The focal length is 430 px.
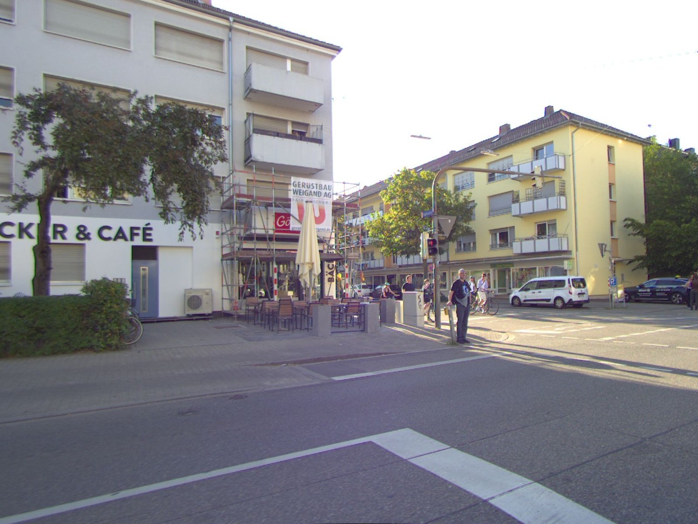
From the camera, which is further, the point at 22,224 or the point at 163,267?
the point at 163,267

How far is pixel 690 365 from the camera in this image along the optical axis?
671 cm

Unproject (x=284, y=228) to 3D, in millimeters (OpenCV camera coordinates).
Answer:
(-2663, -1347, 17899)

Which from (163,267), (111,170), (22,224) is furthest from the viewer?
(163,267)

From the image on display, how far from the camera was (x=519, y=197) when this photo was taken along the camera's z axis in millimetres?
33072

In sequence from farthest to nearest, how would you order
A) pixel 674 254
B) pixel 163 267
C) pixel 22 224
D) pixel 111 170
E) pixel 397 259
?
pixel 397 259 → pixel 674 254 → pixel 163 267 → pixel 22 224 → pixel 111 170

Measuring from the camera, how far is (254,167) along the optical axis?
18754 millimetres

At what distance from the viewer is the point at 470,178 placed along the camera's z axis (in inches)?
1508

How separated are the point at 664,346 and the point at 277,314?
9.59 meters

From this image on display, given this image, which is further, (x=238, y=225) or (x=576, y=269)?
(x=576, y=269)

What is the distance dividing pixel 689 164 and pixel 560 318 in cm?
2168

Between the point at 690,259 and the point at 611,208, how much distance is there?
7.03m

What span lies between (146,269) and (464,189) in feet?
95.3

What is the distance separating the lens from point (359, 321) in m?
12.9

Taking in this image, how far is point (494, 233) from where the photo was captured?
3562 cm

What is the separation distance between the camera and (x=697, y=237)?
25753mm

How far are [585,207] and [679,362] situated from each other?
26713mm

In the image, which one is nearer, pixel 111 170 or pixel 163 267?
pixel 111 170

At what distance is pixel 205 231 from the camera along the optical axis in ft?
57.8

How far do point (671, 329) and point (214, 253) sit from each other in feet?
51.5

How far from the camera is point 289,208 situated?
1681 cm

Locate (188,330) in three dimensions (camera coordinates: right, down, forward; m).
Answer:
(-4.58, 1.89, 12.48)

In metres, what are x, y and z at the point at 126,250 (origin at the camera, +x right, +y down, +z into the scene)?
(-8.22, -0.42, 16.28)
